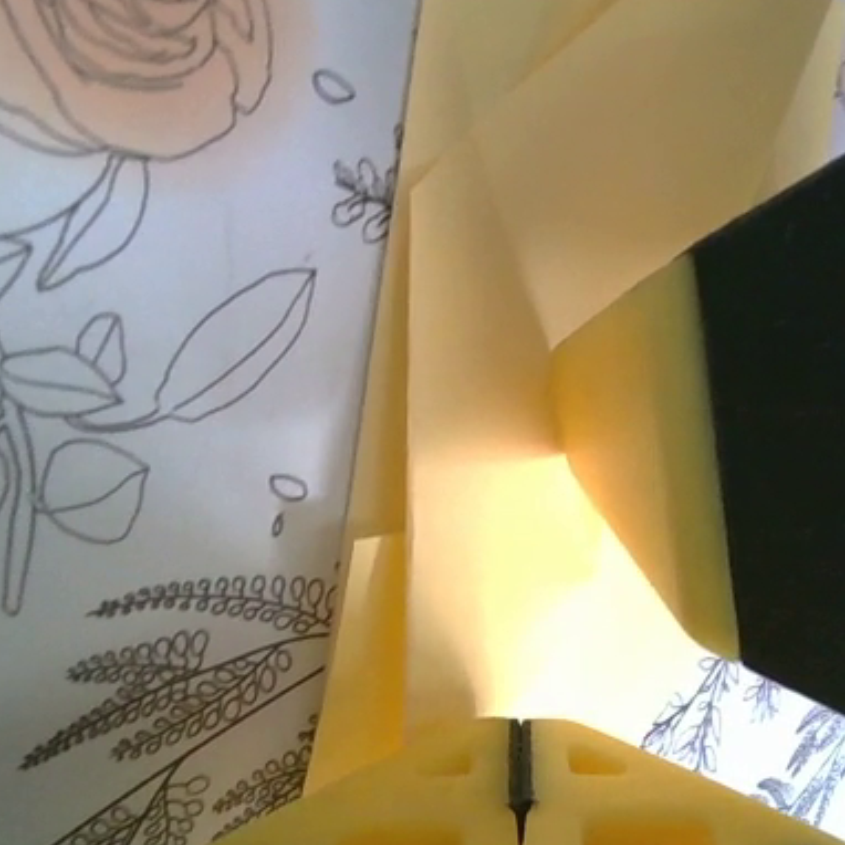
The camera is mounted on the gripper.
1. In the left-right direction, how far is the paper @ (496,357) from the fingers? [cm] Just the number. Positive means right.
-0.3
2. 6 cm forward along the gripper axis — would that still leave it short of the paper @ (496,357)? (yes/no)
No
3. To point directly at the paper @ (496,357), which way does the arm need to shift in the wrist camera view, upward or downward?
up
